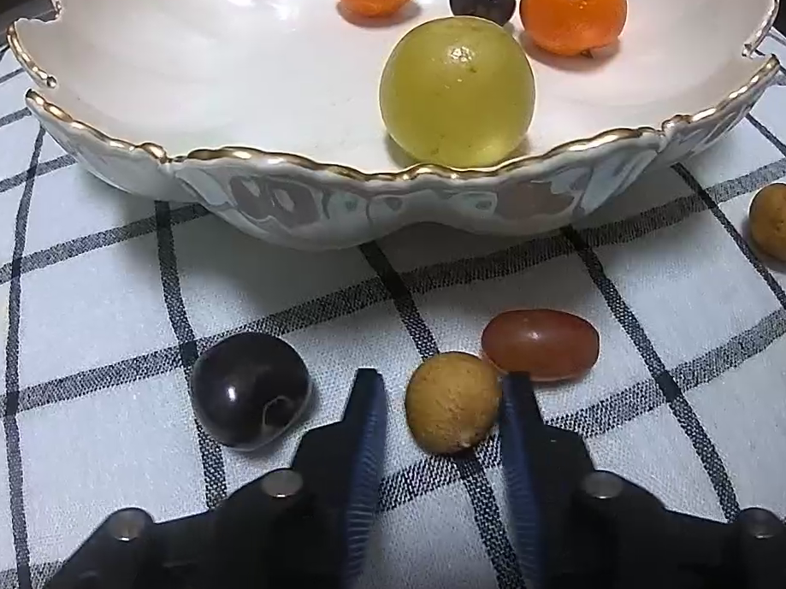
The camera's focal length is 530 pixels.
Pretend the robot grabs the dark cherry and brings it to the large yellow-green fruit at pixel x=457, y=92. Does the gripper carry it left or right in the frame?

right

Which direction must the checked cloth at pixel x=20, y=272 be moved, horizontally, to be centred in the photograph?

right

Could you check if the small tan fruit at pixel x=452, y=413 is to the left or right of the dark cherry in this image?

right

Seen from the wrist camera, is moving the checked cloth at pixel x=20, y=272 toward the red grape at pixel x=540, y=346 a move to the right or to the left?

right

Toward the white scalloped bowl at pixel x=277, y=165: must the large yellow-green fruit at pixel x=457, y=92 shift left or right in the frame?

left

